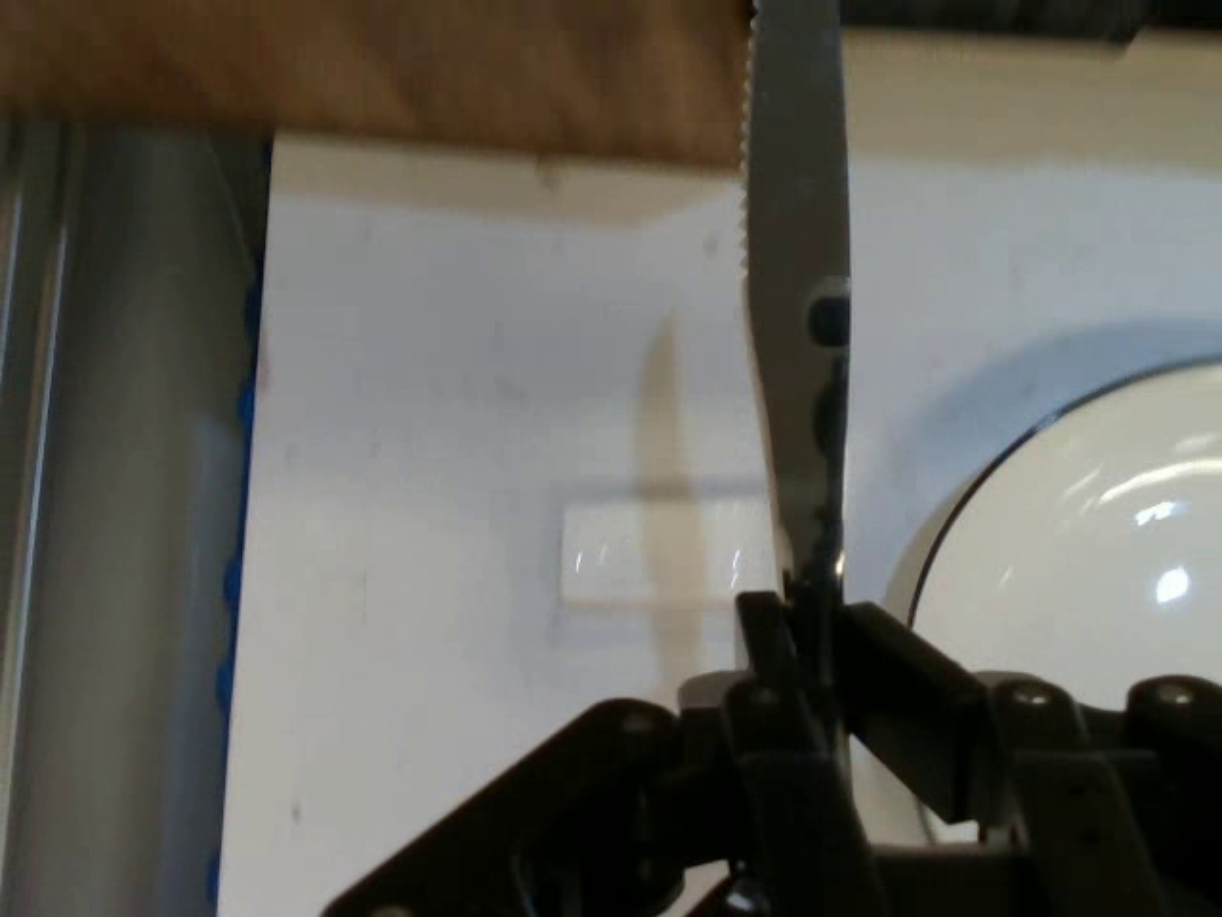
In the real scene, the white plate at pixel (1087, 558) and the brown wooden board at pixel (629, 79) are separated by 191 millimeters, point to point.
